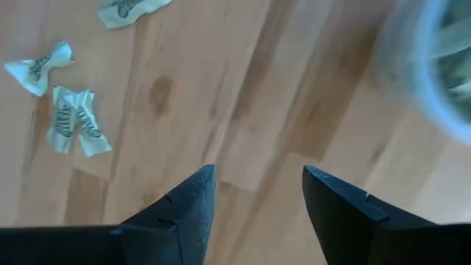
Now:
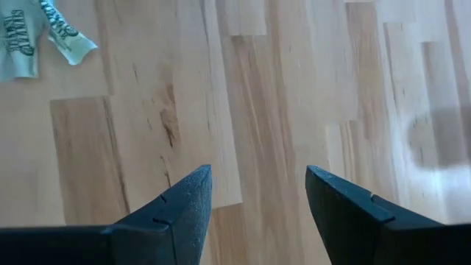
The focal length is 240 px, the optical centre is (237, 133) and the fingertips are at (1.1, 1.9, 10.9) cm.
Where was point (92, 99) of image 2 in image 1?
[98, 178]
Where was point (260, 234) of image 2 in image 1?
out of view
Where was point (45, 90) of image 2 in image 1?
[71, 161]
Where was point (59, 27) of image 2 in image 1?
[88, 130]
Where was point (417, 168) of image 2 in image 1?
out of view
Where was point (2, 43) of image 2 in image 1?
[52, 125]
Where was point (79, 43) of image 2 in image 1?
[100, 142]
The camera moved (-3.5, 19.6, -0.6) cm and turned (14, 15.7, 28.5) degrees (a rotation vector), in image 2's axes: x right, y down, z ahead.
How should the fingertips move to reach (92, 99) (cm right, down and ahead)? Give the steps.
In image 1: (98, 178)
Lens distortion: small
With the camera's turn undone = (98, 178) rotated by (-14, -15.7, -28.5) degrees = (40, 368)
Parallax in y = 368 - 99 = 269 px
Pixels from centre = 368 - 133 = 235 px
Depth = (focal length · move down - pixels from centre · move ahead) / parallax = (240 · 19.6 - 235 · (-0.6)) / 269 = (4704 - (-141)) / 269 = 4845 / 269 = 18.0 cm
Right of the camera = (x - centre x) · depth / focal length = (92 - 237) · 18.0 / 240 = -10.9 cm
Down from the camera = (y - centre y) · depth / focal length = (99 - 133) · 18.0 / 240 = -2.5 cm
Offset = (right, down, depth) - fingertips = (-10.9, -2.5, 18.0) - (1.1, 1.9, 10.9) = (-12.0, -4.4, 7.1) cm
Would the fingertips close on that exact spot? no
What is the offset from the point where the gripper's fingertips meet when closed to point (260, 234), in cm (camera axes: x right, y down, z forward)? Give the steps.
In image 1: out of view, so can't triangulate
Estimated depth ≈ 20.7 cm
Right of the camera = (x - centre x) · depth / focal length = (260 - 237) · 20.7 / 240 = 2.0 cm
Down from the camera = (y - centre y) · depth / focal length = (234 - 133) · 20.7 / 240 = 8.7 cm
Offset = (right, down, depth) - fingertips = (2.0, 8.7, 20.7) - (1.1, 1.9, 10.9) = (0.9, 6.8, 9.8) cm
Would the fingertips close on that exact spot? no
